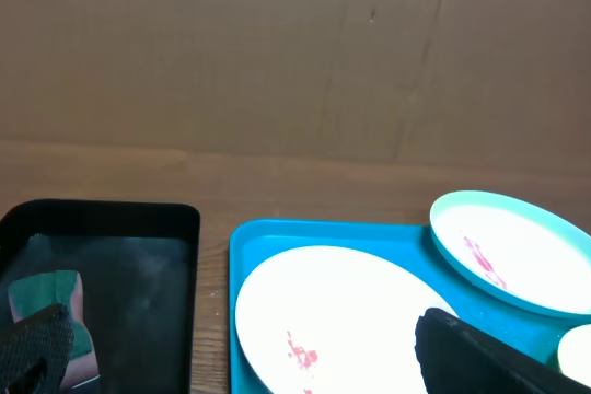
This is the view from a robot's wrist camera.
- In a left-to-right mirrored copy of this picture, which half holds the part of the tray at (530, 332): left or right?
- Left
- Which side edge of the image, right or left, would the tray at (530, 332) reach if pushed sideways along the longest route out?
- Left
